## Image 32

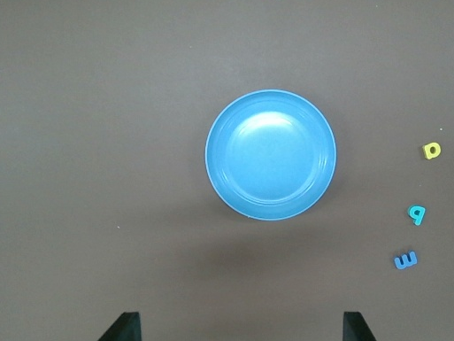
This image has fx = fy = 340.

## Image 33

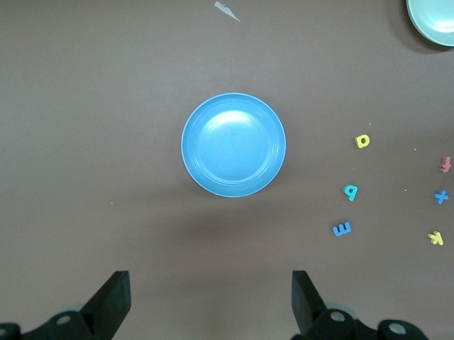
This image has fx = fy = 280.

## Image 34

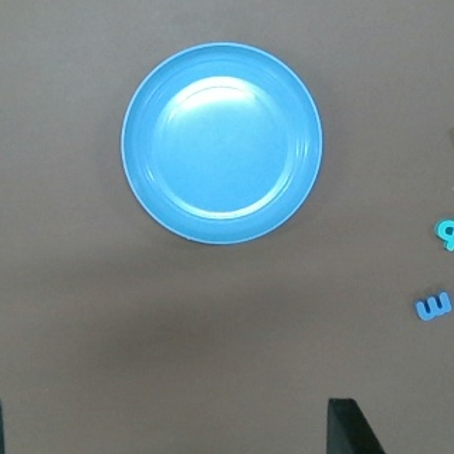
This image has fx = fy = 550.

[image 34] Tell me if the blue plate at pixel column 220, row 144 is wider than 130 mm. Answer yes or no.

Yes.

